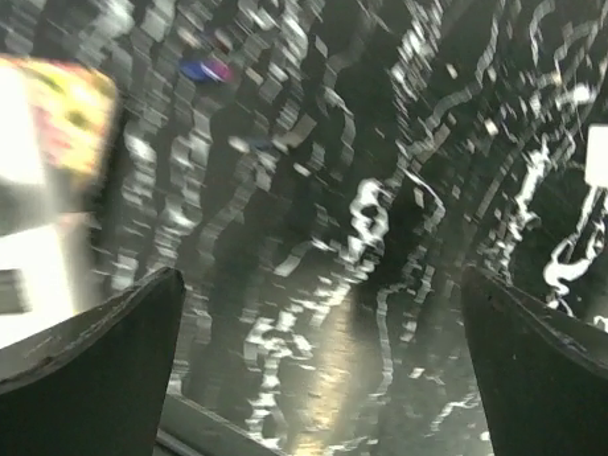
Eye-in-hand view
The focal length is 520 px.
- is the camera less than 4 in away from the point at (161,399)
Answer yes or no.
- No
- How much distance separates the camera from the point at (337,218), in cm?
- Around 37.0 cm
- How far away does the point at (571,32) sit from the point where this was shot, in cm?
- Around 31.6 cm
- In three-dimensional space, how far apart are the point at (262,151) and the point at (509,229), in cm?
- Around 19.2 cm
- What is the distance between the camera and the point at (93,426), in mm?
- Around 96 mm
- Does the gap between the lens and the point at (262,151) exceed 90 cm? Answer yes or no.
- No
